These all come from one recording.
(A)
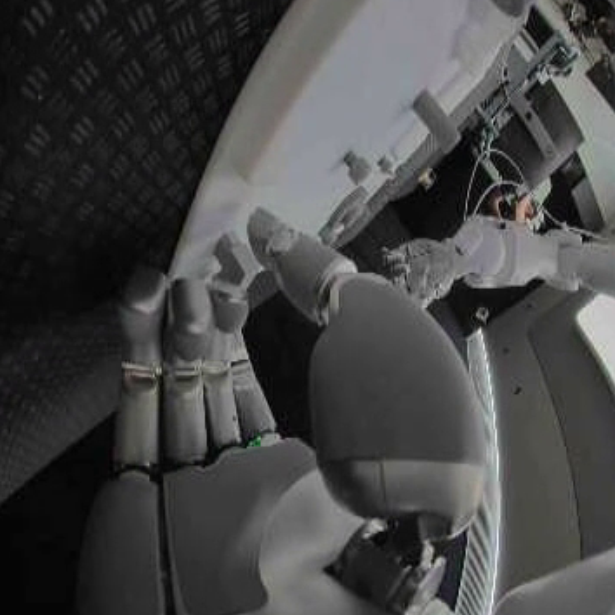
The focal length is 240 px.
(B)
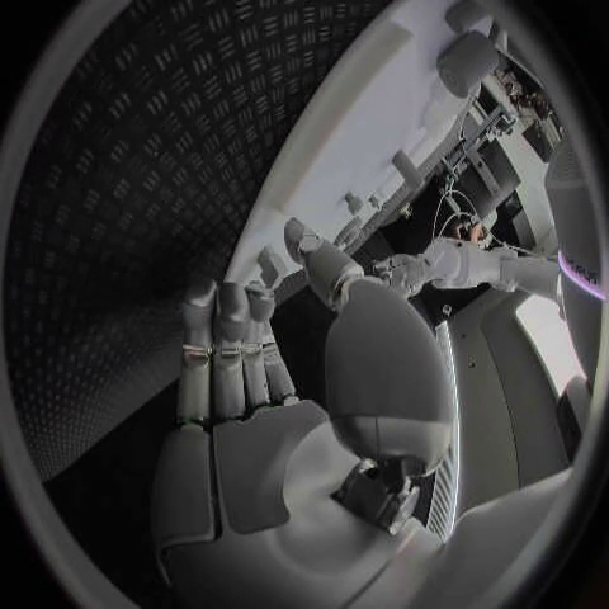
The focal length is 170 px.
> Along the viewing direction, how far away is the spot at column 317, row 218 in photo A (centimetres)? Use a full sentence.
Looking through the camera, the spot at column 317, row 218 in photo A is about 25.1 centimeters away.
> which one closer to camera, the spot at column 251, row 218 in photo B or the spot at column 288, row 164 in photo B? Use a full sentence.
Of the spot at column 251, row 218 in photo B and the spot at column 288, row 164 in photo B, the lower depth value goes to the spot at column 288, row 164 in photo B.
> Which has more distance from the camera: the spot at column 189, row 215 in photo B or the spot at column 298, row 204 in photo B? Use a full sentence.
Looking at the spot at column 298, row 204 in photo B and the spot at column 189, row 215 in photo B, the one further back is the spot at column 298, row 204 in photo B.
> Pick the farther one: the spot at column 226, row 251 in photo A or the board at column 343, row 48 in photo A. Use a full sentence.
Seen from the camera, of the spot at column 226, row 251 in photo A and the board at column 343, row 48 in photo A the further one is the spot at column 226, row 251 in photo A.
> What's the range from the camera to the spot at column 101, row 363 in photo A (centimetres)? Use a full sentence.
The range from the camera to the spot at column 101, row 363 in photo A is 11.7 centimeters.
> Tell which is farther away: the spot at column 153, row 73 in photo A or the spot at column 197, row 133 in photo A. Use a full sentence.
Between the spot at column 153, row 73 in photo A and the spot at column 197, row 133 in photo A, the more distant from the lens is the spot at column 197, row 133 in photo A.
